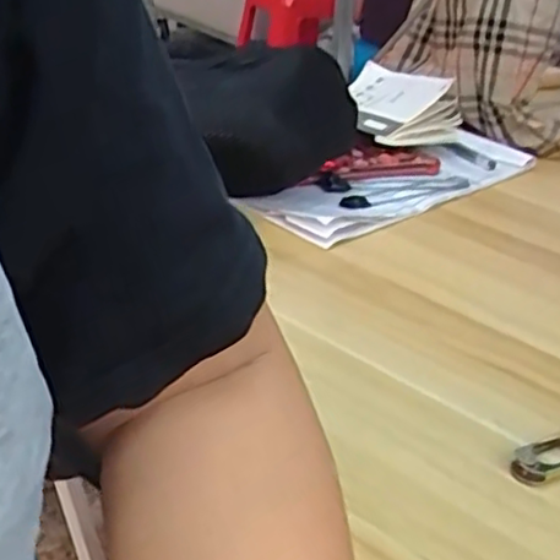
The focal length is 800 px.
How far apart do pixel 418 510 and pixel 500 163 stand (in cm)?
43.7

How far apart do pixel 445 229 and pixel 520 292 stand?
89 millimetres

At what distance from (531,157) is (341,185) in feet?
0.680

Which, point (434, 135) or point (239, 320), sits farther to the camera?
point (434, 135)

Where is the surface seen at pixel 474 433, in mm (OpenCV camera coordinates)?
(95, 74, 391)

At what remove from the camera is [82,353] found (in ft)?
0.780

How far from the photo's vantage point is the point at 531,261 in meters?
0.574

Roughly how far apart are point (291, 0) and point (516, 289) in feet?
7.255

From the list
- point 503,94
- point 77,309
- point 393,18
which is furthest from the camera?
point 393,18

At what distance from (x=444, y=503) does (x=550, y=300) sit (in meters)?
0.227

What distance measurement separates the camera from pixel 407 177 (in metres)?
0.662

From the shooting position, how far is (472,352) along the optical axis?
1.505 feet

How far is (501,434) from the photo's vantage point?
388 millimetres

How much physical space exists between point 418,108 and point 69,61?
52.6 cm

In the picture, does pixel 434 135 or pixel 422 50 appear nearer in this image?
pixel 434 135

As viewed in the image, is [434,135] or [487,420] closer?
[487,420]

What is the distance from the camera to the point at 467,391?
423 millimetres

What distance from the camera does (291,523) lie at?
0.238 meters

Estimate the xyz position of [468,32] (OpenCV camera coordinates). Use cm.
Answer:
(17.2, -22.6, 71.7)

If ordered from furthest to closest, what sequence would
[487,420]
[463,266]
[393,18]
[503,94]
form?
[393,18] → [503,94] → [463,266] → [487,420]

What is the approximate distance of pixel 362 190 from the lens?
62.5cm

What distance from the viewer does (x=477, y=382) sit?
431 mm

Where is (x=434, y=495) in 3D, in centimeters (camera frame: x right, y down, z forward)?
(6.7, 9.3, 35.2)
